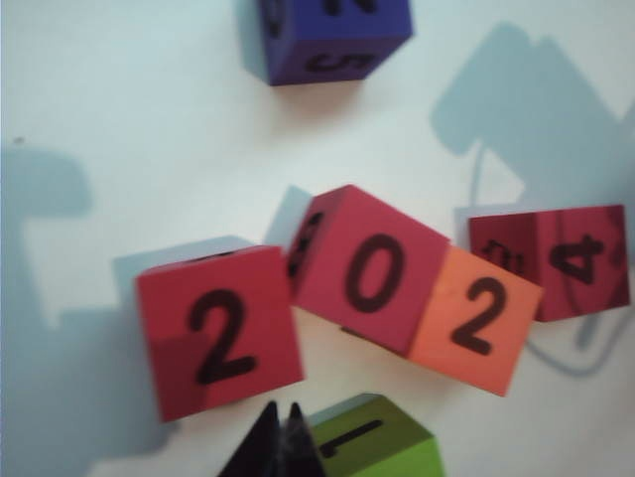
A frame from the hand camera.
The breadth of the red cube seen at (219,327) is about 4.9 centimeters.
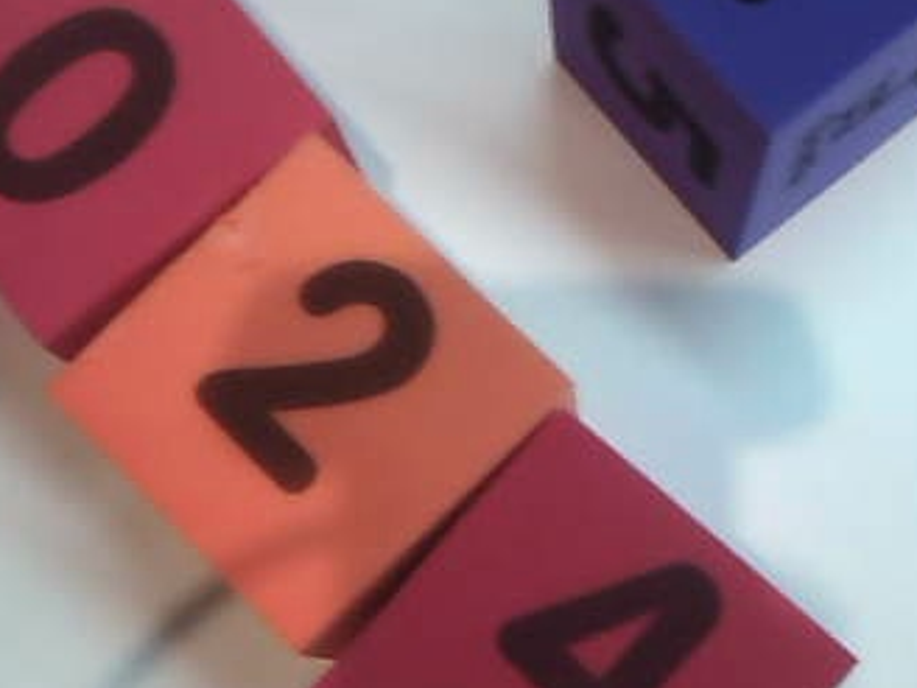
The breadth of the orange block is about 4.9 centimeters.
